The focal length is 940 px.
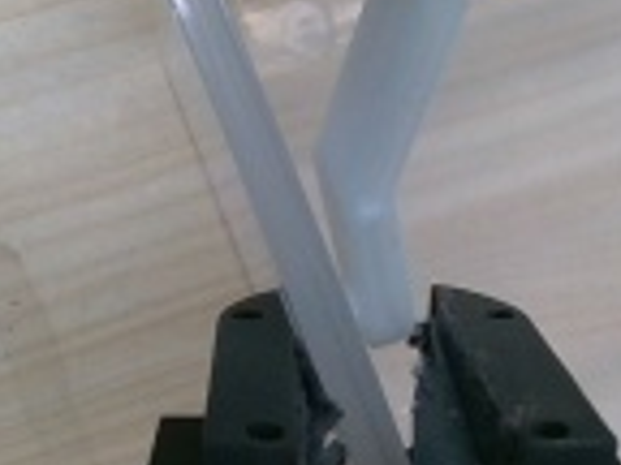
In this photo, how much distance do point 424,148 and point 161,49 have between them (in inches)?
2.24

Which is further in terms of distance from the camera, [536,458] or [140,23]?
[140,23]

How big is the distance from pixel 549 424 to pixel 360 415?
20 millimetres

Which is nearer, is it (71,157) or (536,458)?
(536,458)

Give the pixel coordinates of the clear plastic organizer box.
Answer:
(321,286)

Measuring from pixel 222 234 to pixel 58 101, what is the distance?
0.139 feet

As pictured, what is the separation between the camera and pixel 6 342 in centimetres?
17.8

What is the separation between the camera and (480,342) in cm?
9.6

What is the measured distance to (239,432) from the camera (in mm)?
80

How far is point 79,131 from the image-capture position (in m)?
0.188

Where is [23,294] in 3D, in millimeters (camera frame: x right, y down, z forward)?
(-56, 12, 180)

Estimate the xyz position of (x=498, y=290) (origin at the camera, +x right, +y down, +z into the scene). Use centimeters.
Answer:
(3.7, 1.2, 18.7)

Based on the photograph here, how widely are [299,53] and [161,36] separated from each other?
28mm

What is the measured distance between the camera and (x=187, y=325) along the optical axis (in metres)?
0.182

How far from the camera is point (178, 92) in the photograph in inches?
7.54

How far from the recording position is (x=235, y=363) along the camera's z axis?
3.66 inches

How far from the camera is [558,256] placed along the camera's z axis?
0.190 metres
